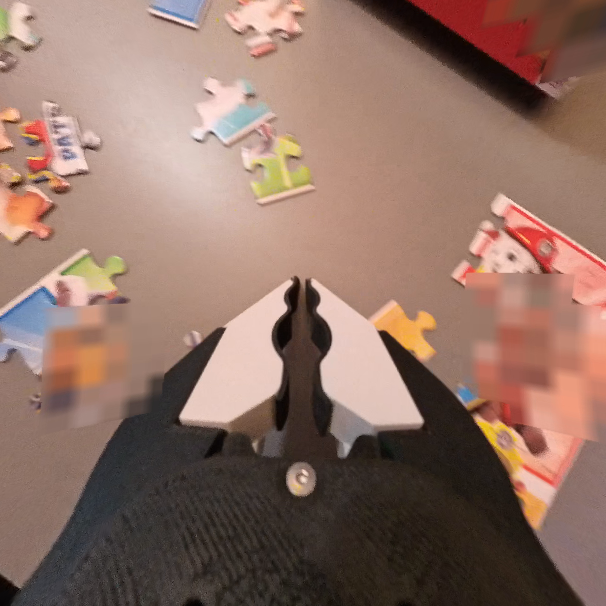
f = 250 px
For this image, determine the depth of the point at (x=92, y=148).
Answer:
6.2 in
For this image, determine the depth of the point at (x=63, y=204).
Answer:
6.0 in
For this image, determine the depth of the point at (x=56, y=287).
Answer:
5.8 in
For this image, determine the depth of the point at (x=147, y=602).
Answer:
1.4 in
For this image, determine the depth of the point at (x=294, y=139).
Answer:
6.5 in
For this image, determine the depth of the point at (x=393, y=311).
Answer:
6.2 in
